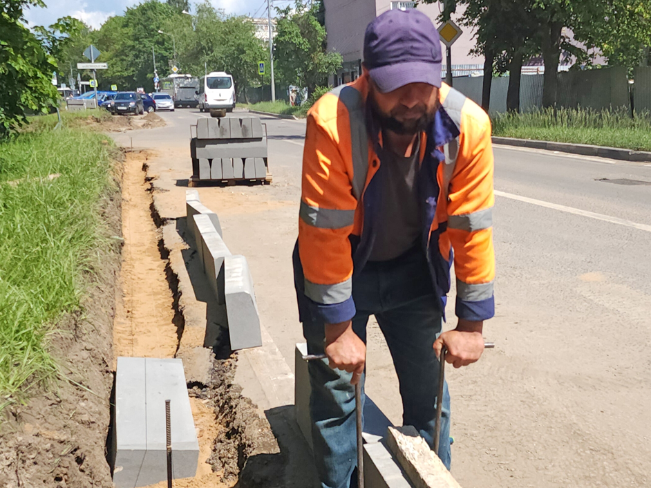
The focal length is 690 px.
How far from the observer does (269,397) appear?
385 centimetres

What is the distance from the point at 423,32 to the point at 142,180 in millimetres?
12237

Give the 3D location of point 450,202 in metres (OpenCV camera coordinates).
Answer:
(0.39, -0.13, 2.19)

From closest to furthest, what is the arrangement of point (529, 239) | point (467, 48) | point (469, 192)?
1. point (469, 192)
2. point (529, 239)
3. point (467, 48)

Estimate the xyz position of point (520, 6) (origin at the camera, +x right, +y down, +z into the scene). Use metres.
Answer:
(5.36, -6.54, 19.08)

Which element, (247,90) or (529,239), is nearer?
(529,239)

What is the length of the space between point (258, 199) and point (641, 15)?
12.2 metres

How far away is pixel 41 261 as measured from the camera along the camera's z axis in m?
4.65

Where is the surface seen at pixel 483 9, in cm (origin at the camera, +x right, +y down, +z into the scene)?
(474, -705, 2081)

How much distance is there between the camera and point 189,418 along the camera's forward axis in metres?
3.46

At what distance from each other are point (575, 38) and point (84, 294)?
17.9 meters

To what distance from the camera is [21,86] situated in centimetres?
1416

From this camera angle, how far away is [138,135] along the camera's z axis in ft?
80.4

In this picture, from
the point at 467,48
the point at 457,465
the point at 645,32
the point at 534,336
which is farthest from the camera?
the point at 467,48

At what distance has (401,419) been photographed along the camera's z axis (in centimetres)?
361

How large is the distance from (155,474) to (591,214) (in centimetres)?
660

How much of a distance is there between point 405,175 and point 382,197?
100mm

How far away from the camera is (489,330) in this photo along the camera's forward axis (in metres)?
4.71

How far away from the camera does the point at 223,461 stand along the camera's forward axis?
3477 mm

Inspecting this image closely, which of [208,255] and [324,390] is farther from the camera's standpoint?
[208,255]

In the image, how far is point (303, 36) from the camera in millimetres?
41164

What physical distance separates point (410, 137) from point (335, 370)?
86 cm

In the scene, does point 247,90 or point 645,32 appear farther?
point 247,90
